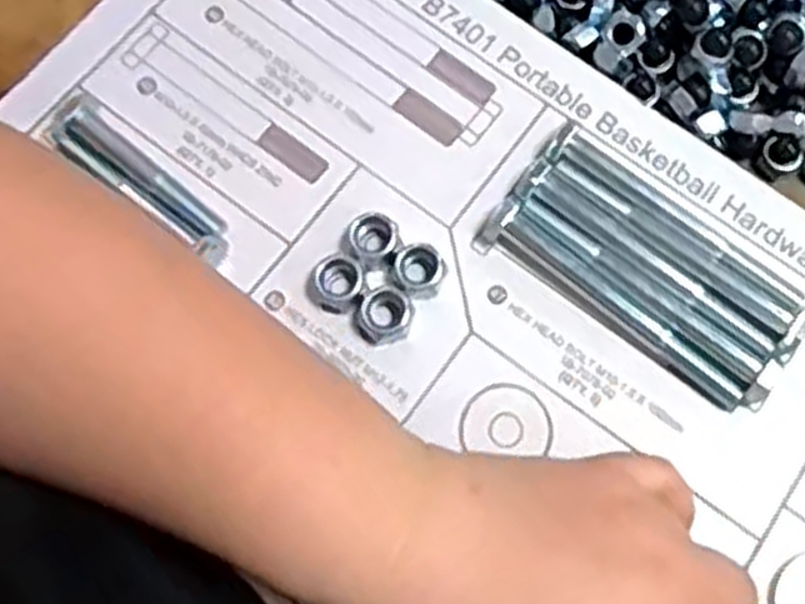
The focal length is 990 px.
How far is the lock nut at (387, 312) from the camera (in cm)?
34.0
